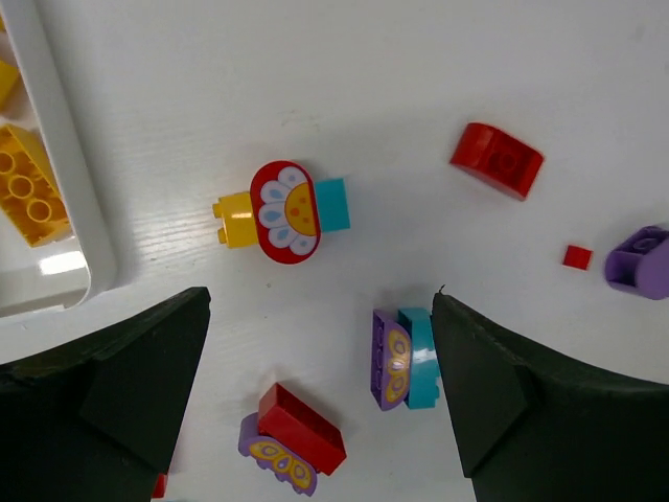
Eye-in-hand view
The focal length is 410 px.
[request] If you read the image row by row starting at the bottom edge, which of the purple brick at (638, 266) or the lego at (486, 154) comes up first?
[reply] The purple brick
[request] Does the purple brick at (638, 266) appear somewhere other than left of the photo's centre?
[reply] Yes
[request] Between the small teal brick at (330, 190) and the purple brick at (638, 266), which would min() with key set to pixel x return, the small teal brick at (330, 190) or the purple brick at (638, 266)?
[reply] The small teal brick
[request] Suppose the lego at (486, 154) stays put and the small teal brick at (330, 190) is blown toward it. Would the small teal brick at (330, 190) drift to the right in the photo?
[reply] Yes
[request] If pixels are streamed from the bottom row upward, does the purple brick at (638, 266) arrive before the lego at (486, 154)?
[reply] Yes
